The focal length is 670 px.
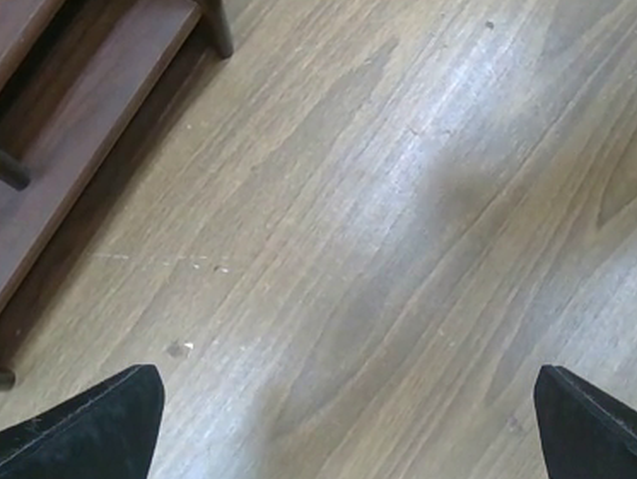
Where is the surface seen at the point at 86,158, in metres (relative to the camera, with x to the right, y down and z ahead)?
(-0.089, -0.031, 0.270)

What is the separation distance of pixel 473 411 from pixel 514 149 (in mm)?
124

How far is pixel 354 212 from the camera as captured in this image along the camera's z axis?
30.9 cm

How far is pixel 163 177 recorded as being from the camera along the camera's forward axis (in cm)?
31.4

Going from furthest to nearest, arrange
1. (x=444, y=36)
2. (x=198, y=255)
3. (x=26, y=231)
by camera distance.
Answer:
(x=444, y=36) → (x=198, y=255) → (x=26, y=231)

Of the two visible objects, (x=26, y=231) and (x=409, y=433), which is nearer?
(x=26, y=231)

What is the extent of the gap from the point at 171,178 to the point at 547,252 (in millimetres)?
176

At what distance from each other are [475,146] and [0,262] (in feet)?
0.68

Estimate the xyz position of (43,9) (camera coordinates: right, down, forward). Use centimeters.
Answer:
(-9.2, -7.6, 23.8)

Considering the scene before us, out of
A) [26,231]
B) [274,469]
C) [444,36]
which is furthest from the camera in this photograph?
[444,36]

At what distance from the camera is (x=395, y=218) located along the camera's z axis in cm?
30.8

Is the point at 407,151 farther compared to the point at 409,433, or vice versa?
the point at 407,151

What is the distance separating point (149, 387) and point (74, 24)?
18.7 cm

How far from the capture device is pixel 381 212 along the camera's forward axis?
0.31 metres

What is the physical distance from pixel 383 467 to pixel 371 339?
0.06m

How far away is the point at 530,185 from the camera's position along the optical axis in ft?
1.02

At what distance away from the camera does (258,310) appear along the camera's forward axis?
300mm

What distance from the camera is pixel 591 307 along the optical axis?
297mm

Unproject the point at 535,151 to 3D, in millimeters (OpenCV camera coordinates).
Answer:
(103, -42, 314)

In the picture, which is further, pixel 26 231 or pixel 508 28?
pixel 508 28

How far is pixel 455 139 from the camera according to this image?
0.32 m

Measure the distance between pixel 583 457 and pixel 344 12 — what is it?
10.44 inches

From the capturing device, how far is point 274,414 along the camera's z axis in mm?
290
